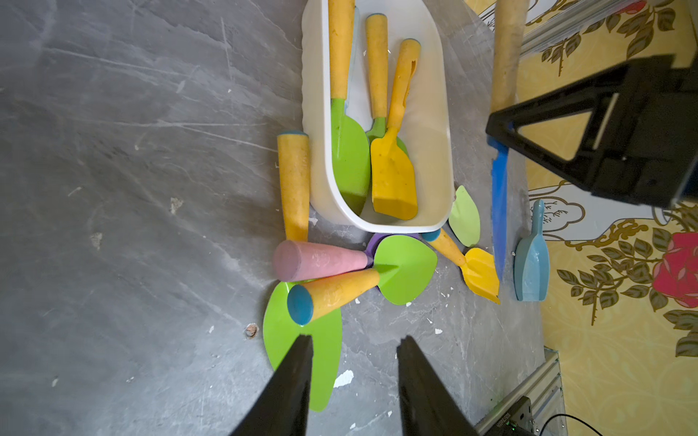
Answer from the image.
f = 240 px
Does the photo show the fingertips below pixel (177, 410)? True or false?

False.

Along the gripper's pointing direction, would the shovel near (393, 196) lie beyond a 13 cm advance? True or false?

True

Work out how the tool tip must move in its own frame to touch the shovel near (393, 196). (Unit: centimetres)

It's 5.1 cm right, 2.1 cm down and 19.1 cm forward in the gripper's frame.

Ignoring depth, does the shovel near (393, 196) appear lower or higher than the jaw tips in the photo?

The shovel near (393, 196) is higher in the photo.

